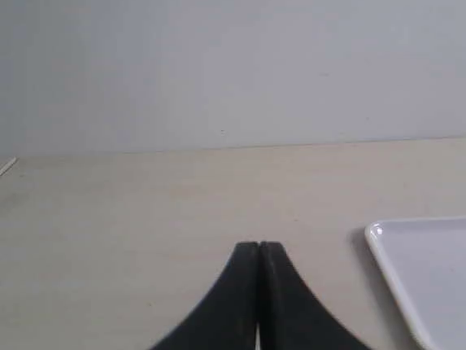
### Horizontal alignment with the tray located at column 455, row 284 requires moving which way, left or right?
Right for the tray located at column 455, row 284.

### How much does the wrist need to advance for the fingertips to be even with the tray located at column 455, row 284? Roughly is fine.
I'd say 22 cm.

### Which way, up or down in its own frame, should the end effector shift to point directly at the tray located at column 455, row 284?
It's down in the gripper's frame.

